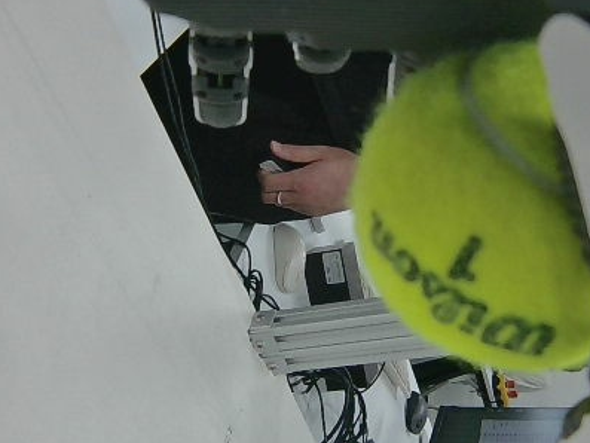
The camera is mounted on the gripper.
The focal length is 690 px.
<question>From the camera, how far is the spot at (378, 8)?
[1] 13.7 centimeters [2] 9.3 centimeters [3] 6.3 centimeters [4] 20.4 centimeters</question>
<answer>2</answer>
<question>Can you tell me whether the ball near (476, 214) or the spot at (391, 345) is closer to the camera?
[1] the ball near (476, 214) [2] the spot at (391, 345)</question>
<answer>1</answer>
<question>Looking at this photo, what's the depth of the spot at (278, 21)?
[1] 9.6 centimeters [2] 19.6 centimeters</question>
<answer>1</answer>
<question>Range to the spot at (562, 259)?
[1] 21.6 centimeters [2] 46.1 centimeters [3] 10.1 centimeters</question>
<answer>3</answer>
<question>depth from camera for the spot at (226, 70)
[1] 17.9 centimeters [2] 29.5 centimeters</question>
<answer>1</answer>
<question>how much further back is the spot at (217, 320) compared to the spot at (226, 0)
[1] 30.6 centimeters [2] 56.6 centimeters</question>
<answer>2</answer>
